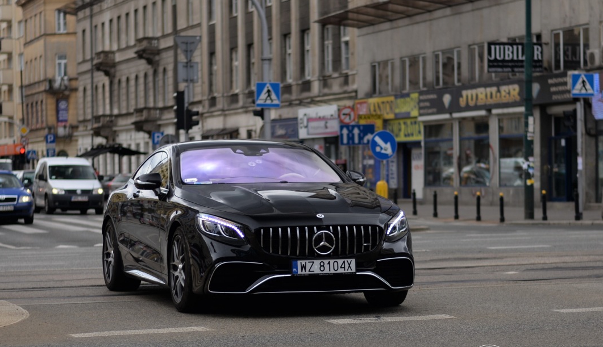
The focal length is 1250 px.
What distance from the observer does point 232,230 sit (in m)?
9.83

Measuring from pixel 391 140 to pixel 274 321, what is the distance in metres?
20.5

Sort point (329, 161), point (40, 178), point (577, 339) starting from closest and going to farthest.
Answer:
point (577, 339) < point (329, 161) < point (40, 178)

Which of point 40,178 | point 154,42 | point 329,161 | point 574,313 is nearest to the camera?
point 574,313

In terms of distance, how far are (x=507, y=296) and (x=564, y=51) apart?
85.8 feet

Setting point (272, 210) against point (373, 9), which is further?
point (373, 9)

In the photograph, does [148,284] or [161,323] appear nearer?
[161,323]

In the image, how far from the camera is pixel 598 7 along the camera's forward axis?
35.0 meters

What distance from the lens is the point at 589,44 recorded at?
1396 inches

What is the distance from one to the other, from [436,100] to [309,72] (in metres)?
10.1

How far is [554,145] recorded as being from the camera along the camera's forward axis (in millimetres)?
37995

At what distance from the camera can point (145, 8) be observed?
7196 cm

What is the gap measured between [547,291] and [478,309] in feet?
5.55

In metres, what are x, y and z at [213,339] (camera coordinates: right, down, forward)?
(-0.61, 1.16, 8.67)

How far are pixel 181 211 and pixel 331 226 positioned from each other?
1360 mm

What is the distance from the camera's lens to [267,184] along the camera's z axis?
35.4ft

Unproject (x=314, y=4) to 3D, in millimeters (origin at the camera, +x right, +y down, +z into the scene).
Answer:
(528, -6853, 50656)

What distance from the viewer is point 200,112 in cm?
6427

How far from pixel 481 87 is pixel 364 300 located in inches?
1176

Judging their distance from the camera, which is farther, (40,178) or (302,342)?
(40,178)

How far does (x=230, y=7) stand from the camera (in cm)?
6023

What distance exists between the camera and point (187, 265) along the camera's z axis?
1016 centimetres

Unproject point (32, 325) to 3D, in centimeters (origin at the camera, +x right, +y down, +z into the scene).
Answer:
(-210, 119, 969)
